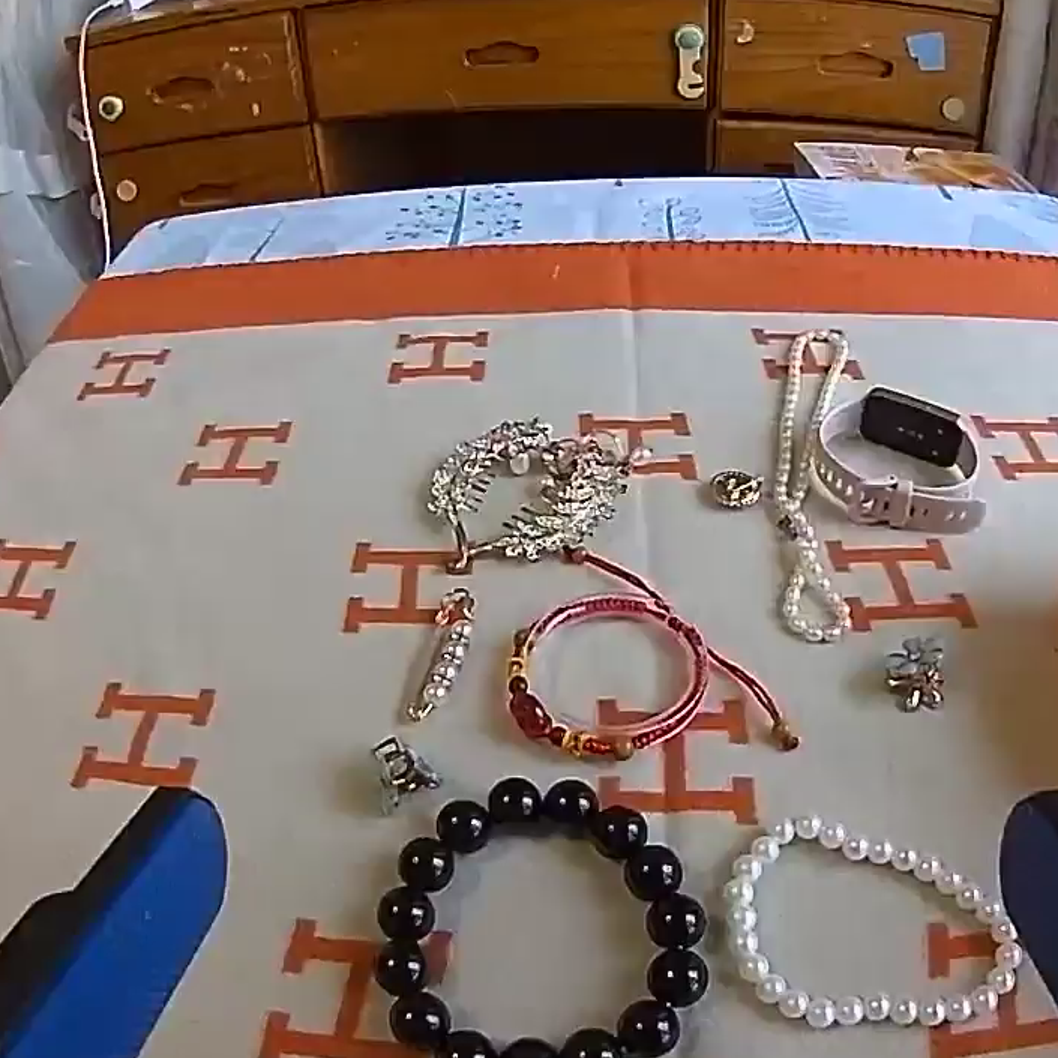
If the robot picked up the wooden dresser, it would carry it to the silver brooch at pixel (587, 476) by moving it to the right in the frame.
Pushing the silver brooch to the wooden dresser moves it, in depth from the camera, farther
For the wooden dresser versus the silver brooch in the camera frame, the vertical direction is up.
